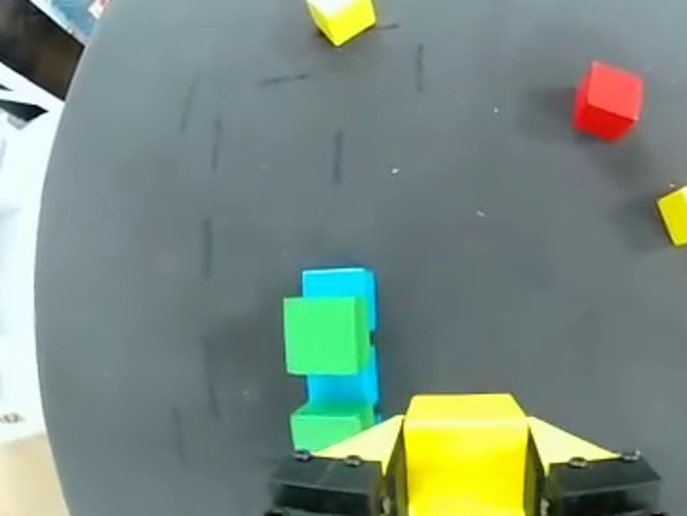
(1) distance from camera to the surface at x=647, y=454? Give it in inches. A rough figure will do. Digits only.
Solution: 6
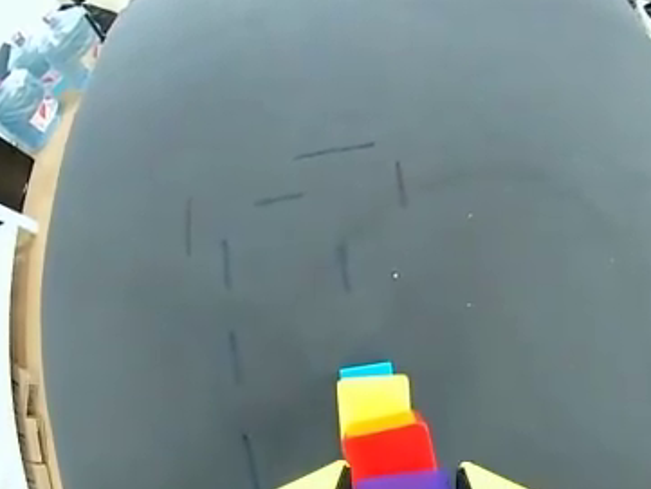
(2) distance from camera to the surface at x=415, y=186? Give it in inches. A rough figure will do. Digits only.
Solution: 10
